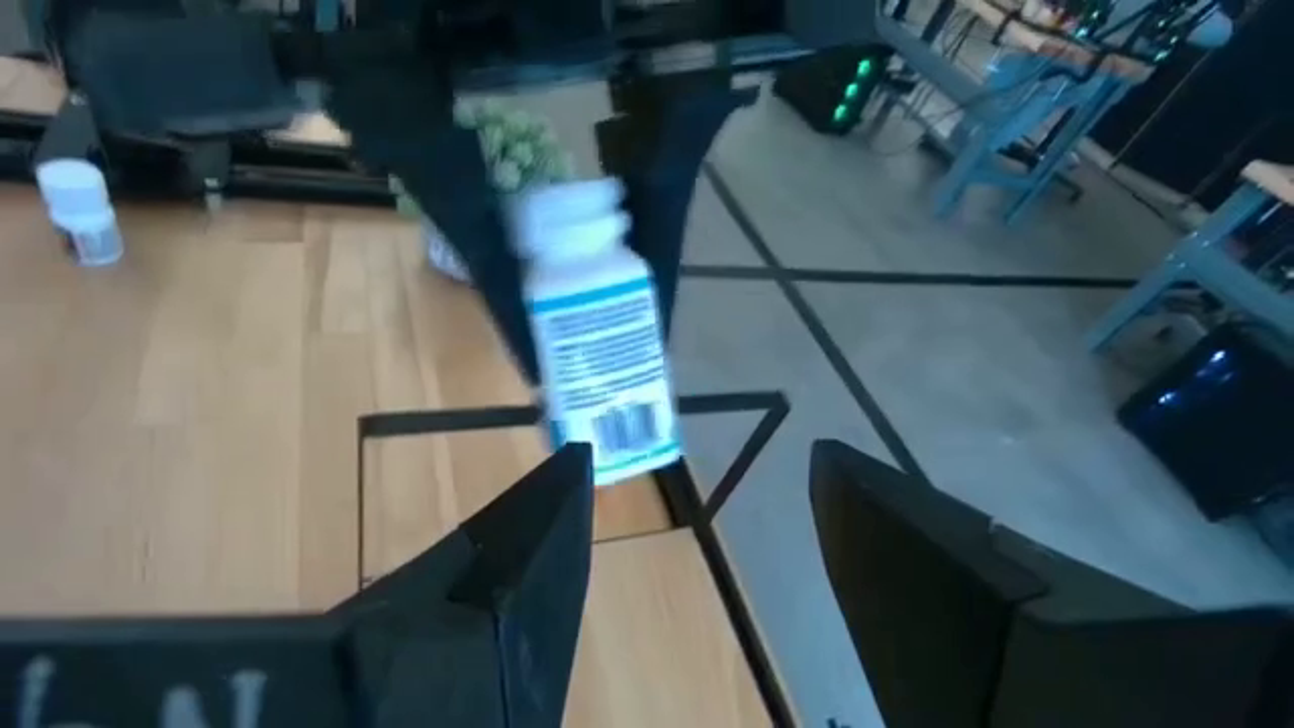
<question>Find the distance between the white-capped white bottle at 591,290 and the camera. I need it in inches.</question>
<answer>Roughly 6.9 in</answer>
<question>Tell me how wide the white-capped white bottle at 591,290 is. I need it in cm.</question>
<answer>Roughly 3.4 cm</answer>
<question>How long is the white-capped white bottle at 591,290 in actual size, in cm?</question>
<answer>Roughly 8.4 cm</answer>
